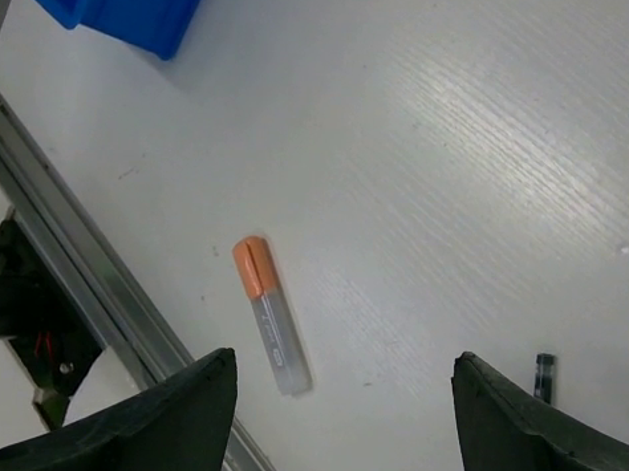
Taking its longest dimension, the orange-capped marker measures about 0.12 meters.
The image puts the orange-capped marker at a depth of 0.38 meters.
